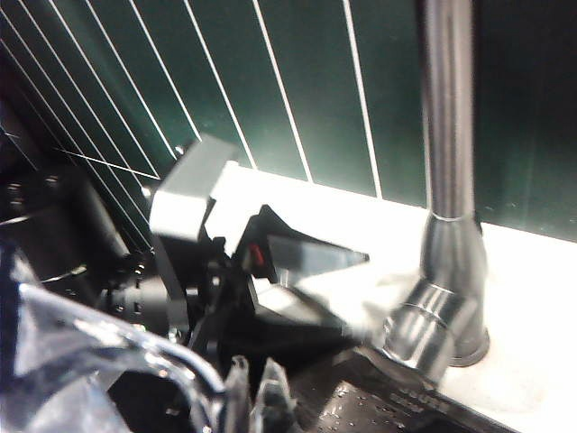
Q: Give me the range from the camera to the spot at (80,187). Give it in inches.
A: around 9.9 inches
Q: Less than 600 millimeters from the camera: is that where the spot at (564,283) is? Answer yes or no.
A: yes
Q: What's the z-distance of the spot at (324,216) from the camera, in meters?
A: around 0.426 meters
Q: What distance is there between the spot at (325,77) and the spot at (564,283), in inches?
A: around 9.2 inches
